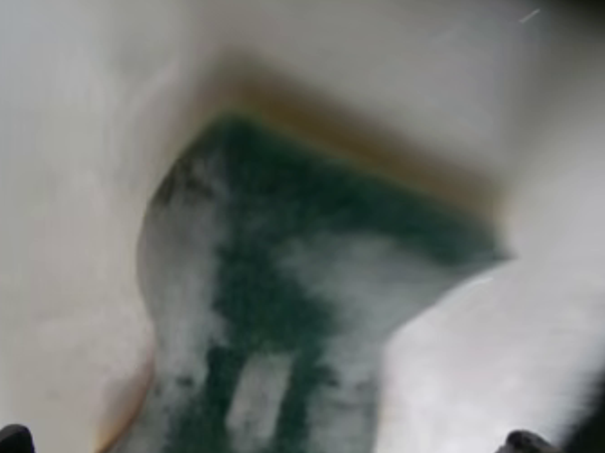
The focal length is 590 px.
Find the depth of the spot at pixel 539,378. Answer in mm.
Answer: Approximately 161 mm.
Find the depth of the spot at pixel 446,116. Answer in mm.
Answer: Approximately 134 mm.
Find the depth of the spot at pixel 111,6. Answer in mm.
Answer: Approximately 127 mm.
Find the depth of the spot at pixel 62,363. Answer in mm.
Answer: Approximately 165 mm.
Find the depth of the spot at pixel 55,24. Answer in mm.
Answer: Approximately 128 mm.
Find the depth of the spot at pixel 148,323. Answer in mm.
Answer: Approximately 162 mm.
